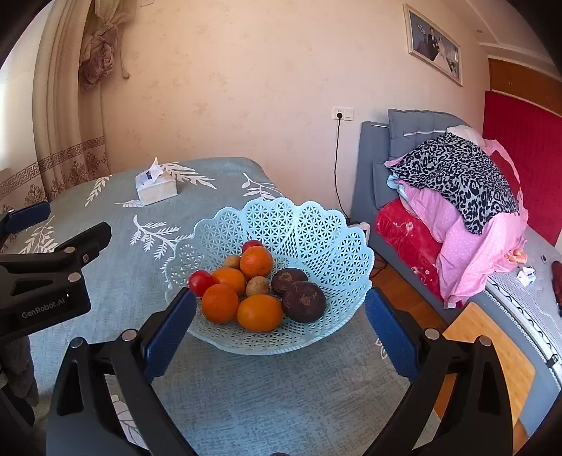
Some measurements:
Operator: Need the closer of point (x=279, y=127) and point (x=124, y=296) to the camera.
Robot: point (x=124, y=296)
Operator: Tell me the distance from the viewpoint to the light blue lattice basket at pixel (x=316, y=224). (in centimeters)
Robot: 28.5
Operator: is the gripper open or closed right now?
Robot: it's open
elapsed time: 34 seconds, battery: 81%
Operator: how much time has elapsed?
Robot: 34 seconds
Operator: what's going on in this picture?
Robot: black gripper arms are spread in front of a table with a pale blue basket of round fruit and a tissue box, and there's a seat piled with pink and spotted fabric off to the right.
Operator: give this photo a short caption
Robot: a robot gripper reaches toward a light blue basket of fruit on a leaf-patterned tablecloth.
